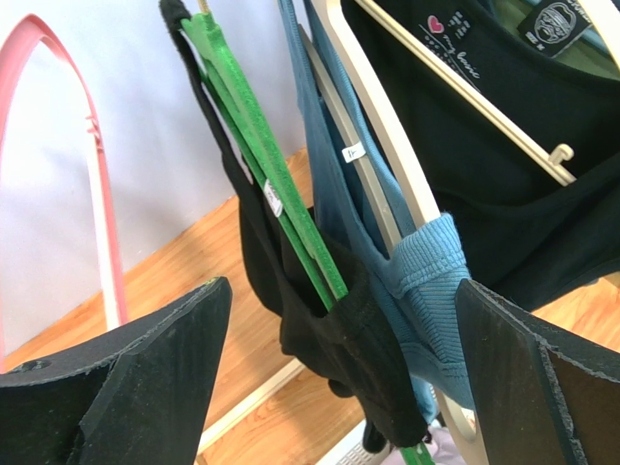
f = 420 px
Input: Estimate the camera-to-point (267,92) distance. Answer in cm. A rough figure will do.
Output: Estimated at 65 cm.
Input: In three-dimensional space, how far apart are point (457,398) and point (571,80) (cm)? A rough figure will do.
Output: 19 cm
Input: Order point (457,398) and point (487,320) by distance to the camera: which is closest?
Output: Point (487,320) is in front.
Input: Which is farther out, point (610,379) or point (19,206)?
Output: That would be point (19,206).
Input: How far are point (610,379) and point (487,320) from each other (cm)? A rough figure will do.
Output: 5 cm or so.
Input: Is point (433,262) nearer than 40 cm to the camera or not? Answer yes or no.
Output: Yes
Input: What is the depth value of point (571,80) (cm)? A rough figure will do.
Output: The camera is 22 cm from point (571,80).
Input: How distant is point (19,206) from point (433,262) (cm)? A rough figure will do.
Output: It comes to 55 cm.
